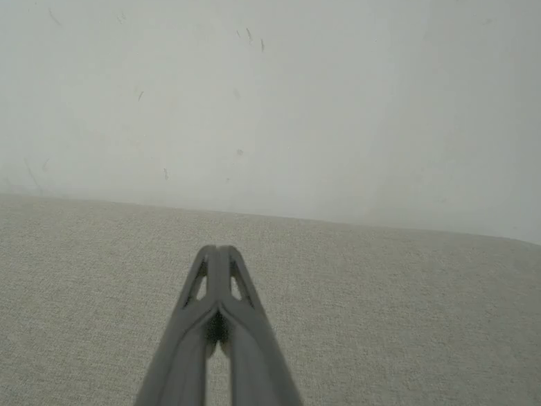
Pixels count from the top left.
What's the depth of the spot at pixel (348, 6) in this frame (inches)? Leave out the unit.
19.2
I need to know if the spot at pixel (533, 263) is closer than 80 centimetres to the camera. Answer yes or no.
yes
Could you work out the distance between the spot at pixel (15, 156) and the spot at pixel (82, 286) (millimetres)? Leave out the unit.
364
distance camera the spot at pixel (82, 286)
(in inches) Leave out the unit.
12.7
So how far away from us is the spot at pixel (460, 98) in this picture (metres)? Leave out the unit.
0.529
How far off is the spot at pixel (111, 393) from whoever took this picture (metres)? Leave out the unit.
0.213
